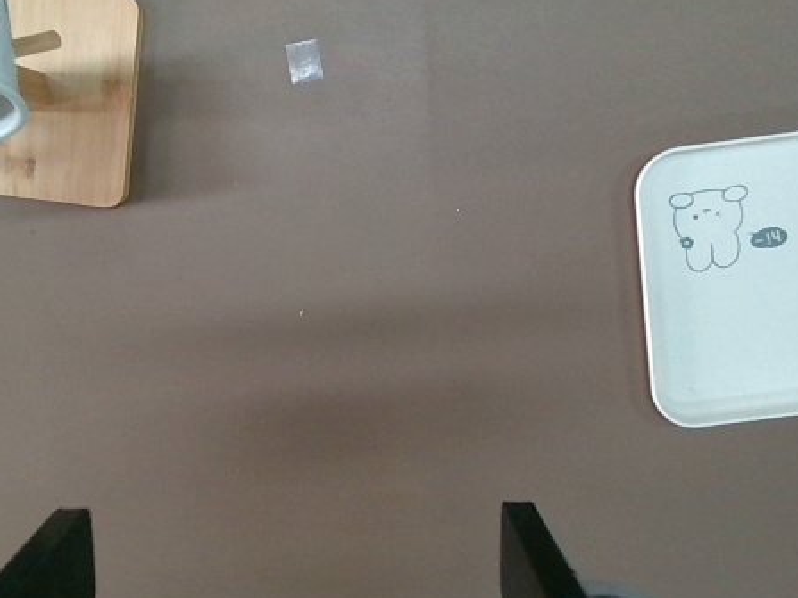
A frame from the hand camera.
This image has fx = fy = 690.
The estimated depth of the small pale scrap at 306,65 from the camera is 52.5cm.
